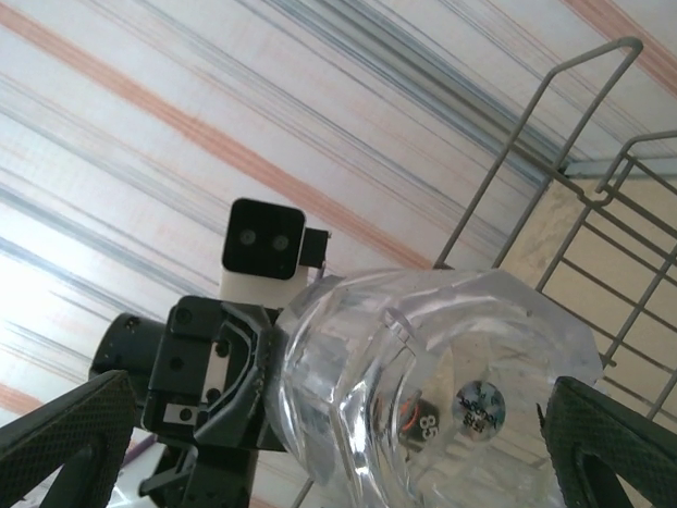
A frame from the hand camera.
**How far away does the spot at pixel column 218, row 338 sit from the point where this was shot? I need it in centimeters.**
21.5 centimeters

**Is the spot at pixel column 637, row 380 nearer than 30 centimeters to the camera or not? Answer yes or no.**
no

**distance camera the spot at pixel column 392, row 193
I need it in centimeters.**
69.7 centimeters

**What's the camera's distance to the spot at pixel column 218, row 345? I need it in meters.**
0.217 meters

